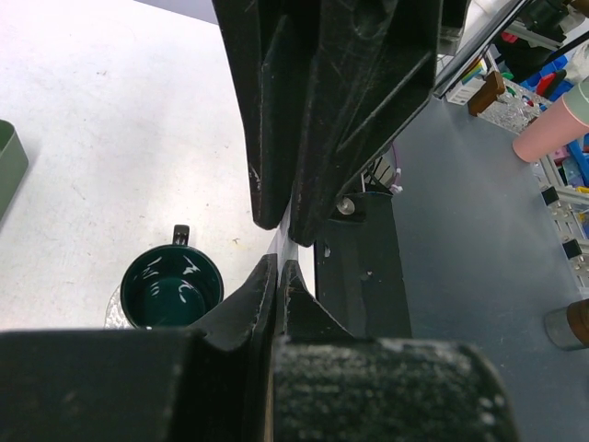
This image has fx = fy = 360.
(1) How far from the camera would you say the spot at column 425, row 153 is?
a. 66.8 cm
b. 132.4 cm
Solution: a.
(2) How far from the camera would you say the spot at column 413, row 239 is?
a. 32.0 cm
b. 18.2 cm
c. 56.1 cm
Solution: c.
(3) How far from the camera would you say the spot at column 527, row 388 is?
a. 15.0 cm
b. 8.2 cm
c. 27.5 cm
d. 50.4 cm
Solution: d.
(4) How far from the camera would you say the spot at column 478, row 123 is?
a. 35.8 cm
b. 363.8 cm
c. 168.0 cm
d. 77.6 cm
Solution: d.
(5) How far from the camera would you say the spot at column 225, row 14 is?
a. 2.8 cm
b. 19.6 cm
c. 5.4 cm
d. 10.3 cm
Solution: d.
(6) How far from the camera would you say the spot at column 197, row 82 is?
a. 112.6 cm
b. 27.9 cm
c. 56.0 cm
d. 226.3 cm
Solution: c.
